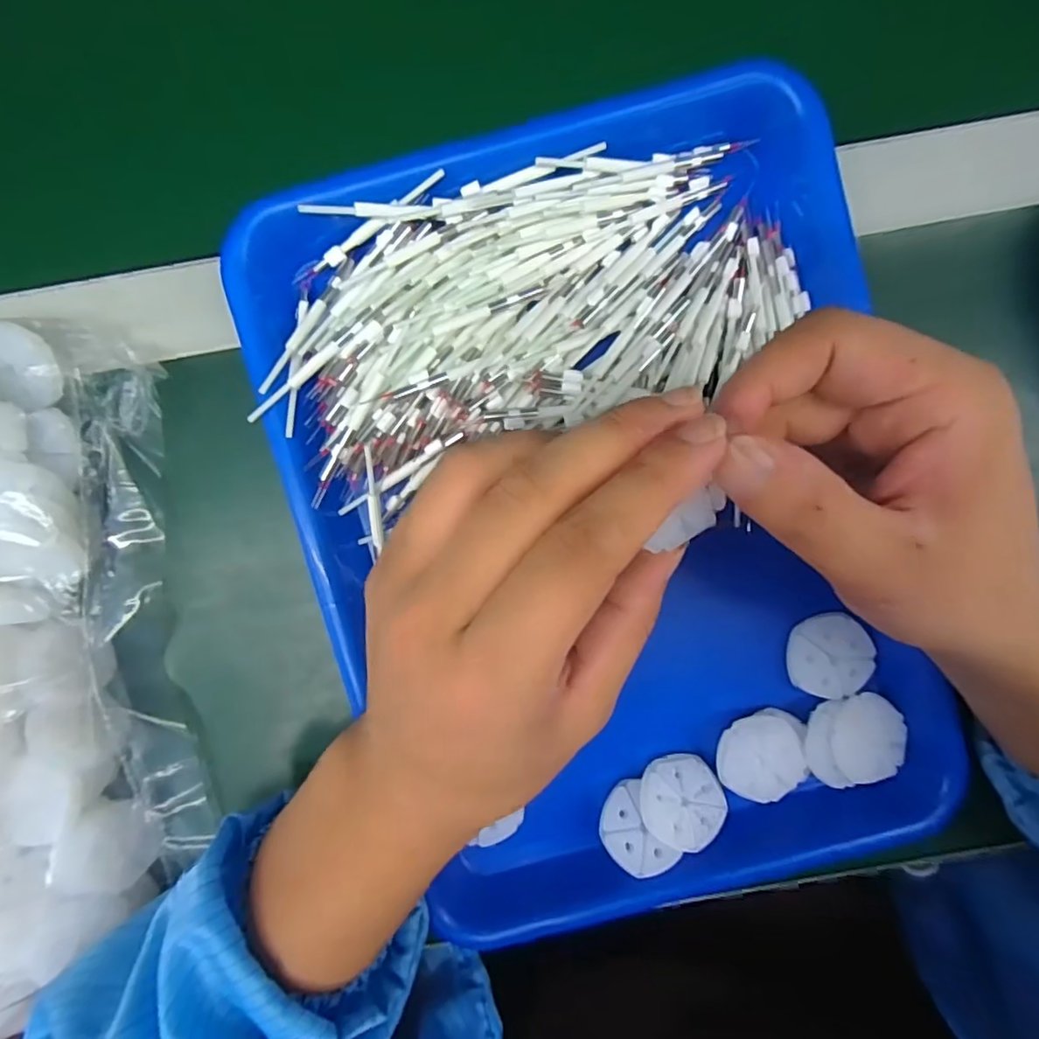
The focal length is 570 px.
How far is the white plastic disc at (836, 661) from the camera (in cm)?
26.1
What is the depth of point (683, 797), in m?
0.256
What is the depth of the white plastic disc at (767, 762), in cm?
25.5
